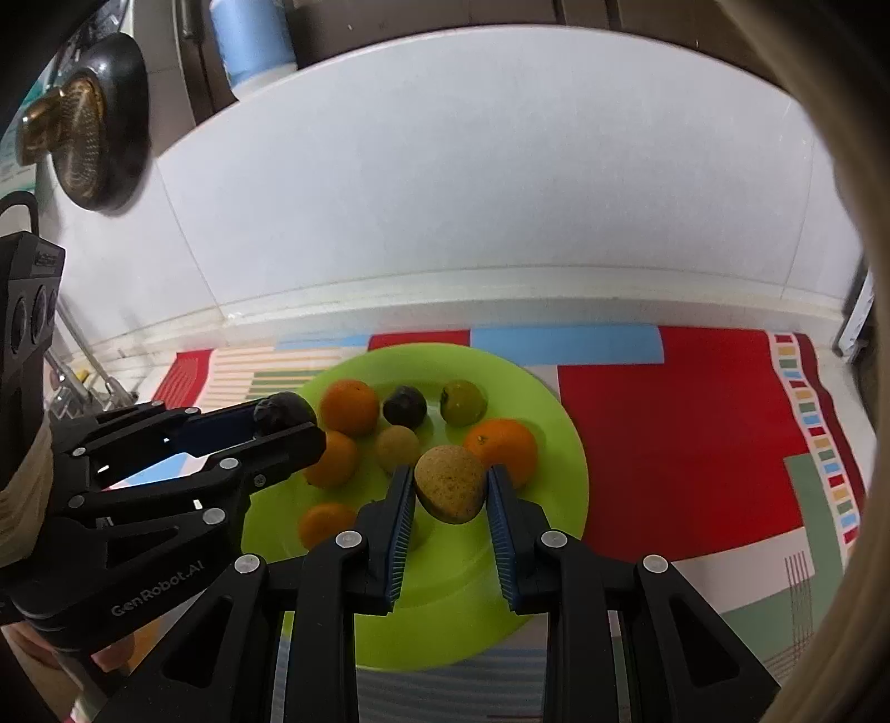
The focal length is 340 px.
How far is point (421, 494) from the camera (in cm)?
10.9
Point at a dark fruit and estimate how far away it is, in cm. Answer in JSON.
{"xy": [406, 405], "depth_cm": 21.5}
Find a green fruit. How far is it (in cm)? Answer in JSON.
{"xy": [461, 405], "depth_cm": 20.9}
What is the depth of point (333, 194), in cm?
22.0
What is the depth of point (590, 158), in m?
0.180
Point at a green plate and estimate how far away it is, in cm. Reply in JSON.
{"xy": [449, 613], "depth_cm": 13.4}
